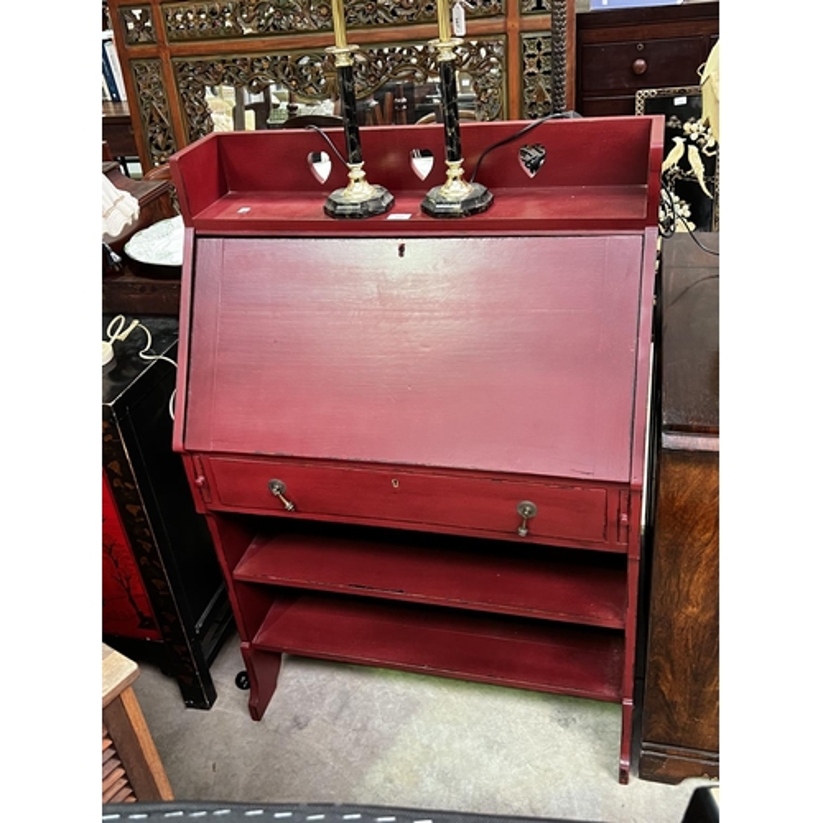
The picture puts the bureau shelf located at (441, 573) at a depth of 8 ft.
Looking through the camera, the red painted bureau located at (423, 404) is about 7 ft away.
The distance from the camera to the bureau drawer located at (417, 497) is 7 ft.
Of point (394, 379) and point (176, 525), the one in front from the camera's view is point (394, 379).
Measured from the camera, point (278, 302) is 7 ft away.
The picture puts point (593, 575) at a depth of 8 ft.
